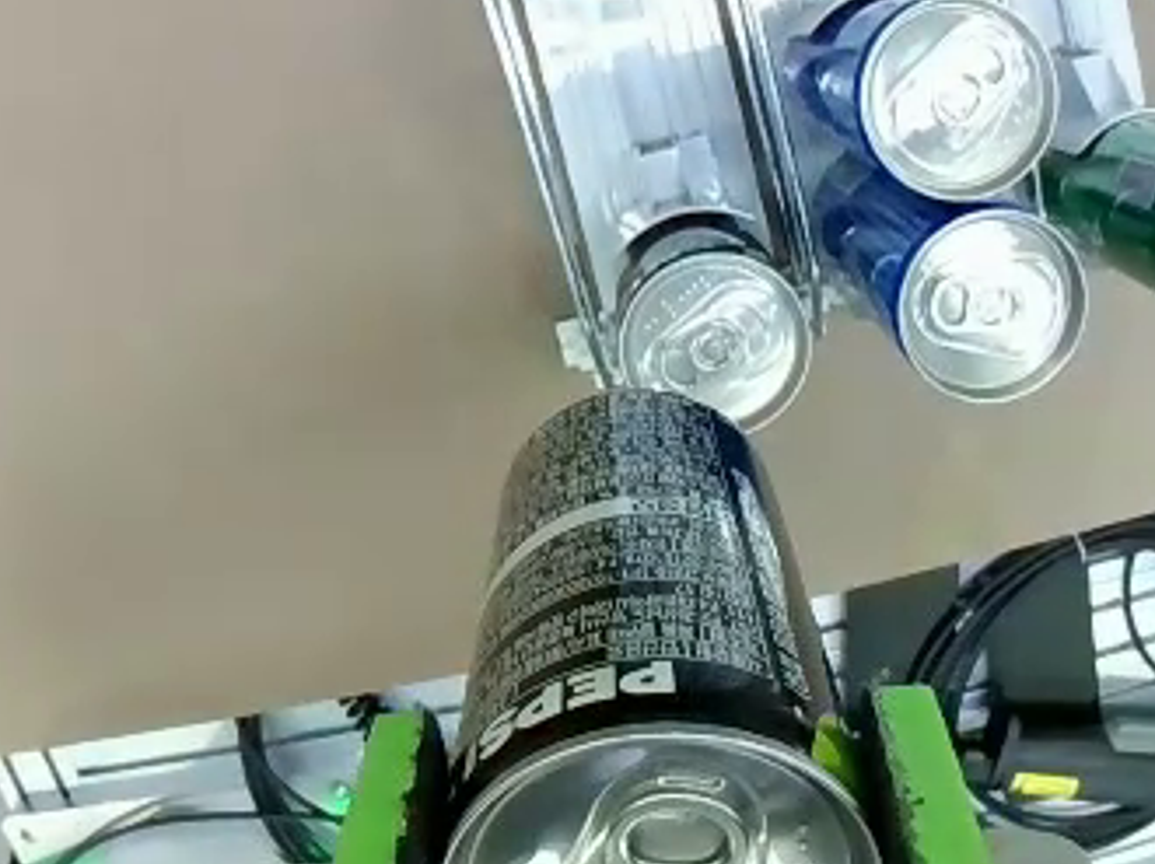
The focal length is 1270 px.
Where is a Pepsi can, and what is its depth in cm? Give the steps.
Position in the image: (974, 288)
Opposite edges: (916, 366), (965, 206)
Apparent size = √((965 - 916)² + (366 - 206)²) = 167 px
Physical size ≈ 4.4 cm
Distance from the camera = focal length × physical size / apparent size = 1270 × 4.4 / 167 = 33.5 cm
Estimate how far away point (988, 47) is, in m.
0.296
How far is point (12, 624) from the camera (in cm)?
51.5
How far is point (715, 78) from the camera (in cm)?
42.9
